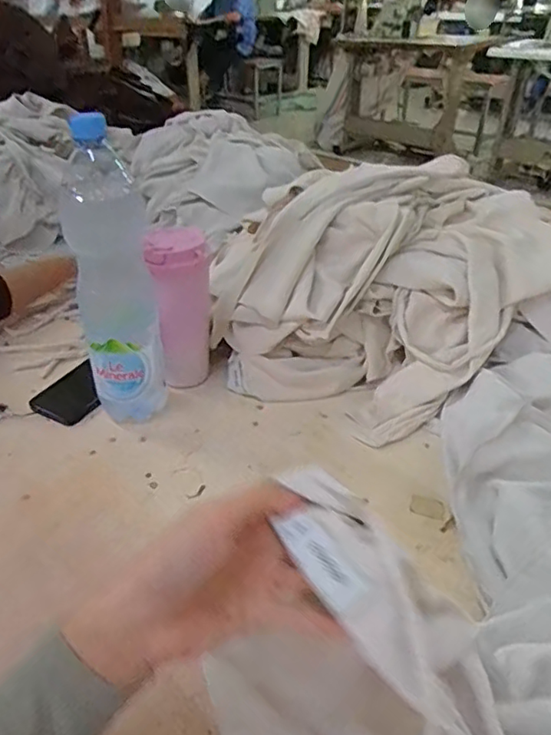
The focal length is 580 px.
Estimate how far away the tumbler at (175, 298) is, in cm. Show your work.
Edges: (173, 226), (196, 386)
Real size ≈ 19.5 cm
Apparent size = √((196 − 173)² + (386 − 226)²) = 162 px
Distance = focal length × real size ÷ apparent size = 580 × 19.5 ÷ 162 = 69.8 cm
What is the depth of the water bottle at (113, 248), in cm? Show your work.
Edges: (90, 111), (134, 421)
Real size ≈ 34.6 cm
Apparent size = √((134 − 90)² + (421 − 111)²) = 313 px
Distance = focal length × real size ÷ apparent size = 580 × 34.6 ÷ 313 = 64.1 cm
